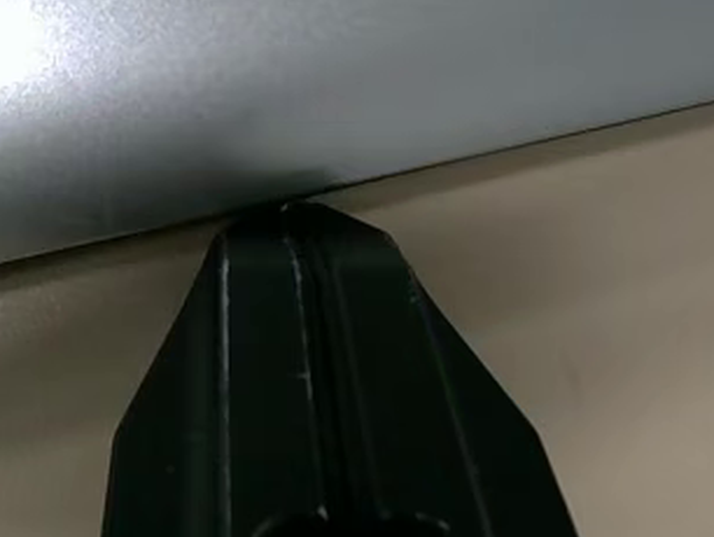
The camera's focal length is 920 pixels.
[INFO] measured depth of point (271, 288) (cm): 7.5
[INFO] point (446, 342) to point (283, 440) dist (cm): 1.6
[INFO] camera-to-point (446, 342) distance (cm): 7.4
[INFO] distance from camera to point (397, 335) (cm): 7.3
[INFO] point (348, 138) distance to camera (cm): 8.9
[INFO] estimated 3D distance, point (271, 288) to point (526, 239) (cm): 3.8
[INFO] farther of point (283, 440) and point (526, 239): point (526, 239)
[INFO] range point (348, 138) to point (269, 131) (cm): 0.8
